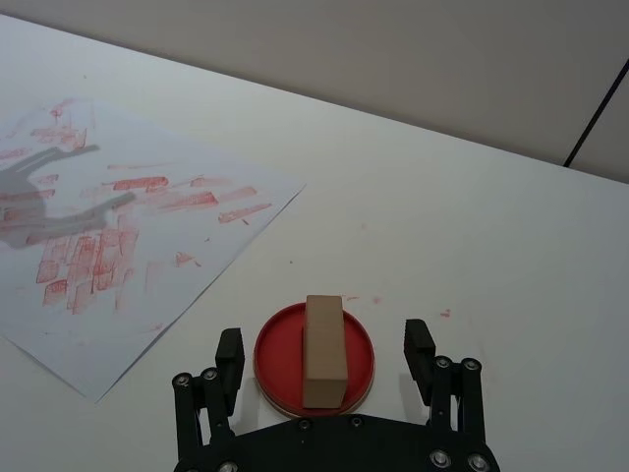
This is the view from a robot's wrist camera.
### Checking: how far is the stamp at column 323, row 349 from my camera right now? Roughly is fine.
7 in

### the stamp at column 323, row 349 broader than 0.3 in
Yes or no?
Yes

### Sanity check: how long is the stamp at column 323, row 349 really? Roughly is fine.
2 in

